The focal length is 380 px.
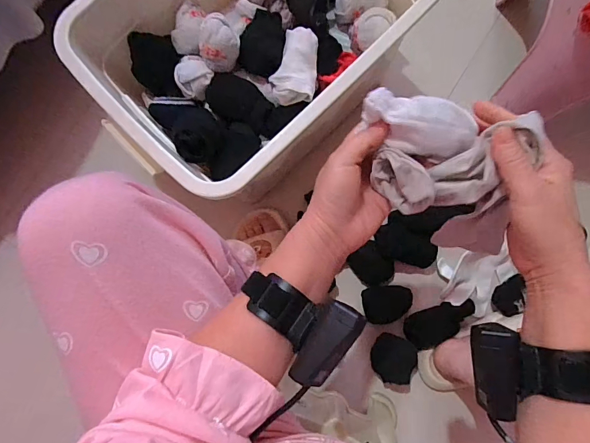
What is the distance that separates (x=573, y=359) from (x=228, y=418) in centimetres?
25.6

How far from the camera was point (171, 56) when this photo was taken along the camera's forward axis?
0.604 m

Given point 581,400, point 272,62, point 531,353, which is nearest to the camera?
point 581,400

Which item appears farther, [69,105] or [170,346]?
[69,105]

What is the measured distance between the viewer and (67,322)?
0.290m

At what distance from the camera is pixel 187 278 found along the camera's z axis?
0.324 metres

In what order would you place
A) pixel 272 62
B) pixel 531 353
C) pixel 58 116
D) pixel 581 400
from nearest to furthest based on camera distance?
pixel 581 400, pixel 531 353, pixel 272 62, pixel 58 116

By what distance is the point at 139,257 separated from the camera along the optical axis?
0.295 m

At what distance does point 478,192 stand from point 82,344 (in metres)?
0.337

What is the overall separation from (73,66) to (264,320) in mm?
433

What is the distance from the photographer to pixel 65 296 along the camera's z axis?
28.4cm

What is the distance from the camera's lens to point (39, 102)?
28.60 inches

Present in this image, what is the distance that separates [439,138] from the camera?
1.062ft

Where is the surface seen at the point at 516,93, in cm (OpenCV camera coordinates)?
(40.2, -23.2, 66.4)

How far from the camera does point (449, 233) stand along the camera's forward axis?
0.387m

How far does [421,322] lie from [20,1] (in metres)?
0.862

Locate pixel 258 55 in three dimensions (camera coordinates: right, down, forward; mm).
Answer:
(-54, -249, 571)

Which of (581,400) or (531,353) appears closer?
(581,400)

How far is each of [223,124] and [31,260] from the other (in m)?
0.359

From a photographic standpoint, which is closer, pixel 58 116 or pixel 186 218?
pixel 186 218

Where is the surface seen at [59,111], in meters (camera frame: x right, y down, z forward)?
(-0.451, -0.212, 0.749)

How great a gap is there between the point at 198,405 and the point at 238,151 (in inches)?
15.24

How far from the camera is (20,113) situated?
71.3 cm
